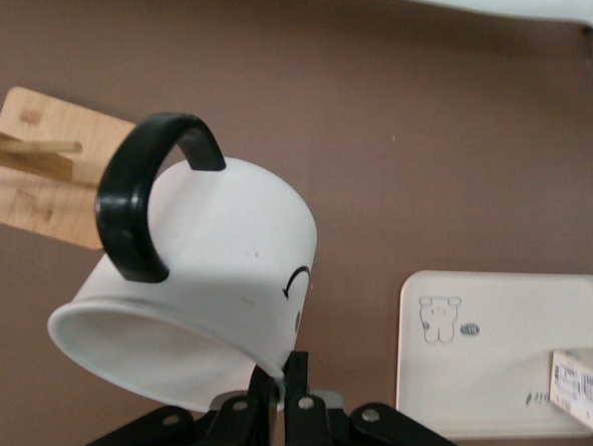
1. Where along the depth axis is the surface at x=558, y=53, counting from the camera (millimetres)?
539 mm
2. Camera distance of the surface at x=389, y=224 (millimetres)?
510 mm
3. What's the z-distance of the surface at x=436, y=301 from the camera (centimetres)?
51.2 cm
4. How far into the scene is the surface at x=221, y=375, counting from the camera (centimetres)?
18.4 cm
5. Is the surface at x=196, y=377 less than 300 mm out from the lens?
yes
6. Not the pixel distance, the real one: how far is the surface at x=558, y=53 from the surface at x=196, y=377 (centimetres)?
63.2 cm
